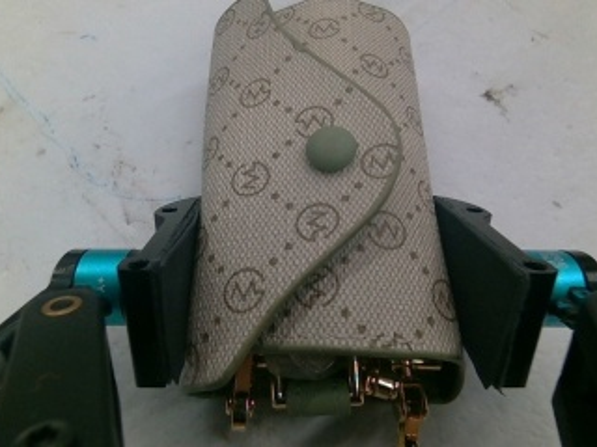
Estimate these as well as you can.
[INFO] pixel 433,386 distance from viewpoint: 8.5 centimetres.
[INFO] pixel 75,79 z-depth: 14.5 centimetres.
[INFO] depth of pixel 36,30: 15.9 centimetres.
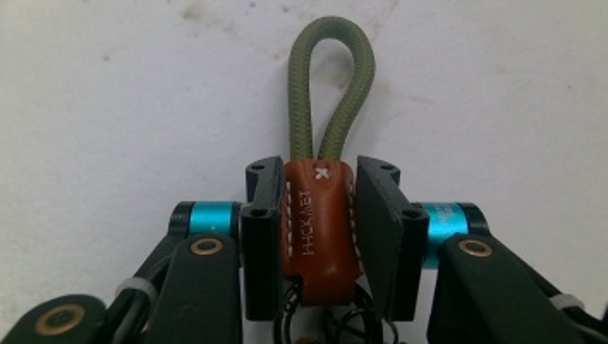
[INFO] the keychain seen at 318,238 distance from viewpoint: 8.5 centimetres.
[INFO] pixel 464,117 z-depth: 14.1 centimetres.
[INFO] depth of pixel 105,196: 11.3 centimetres.
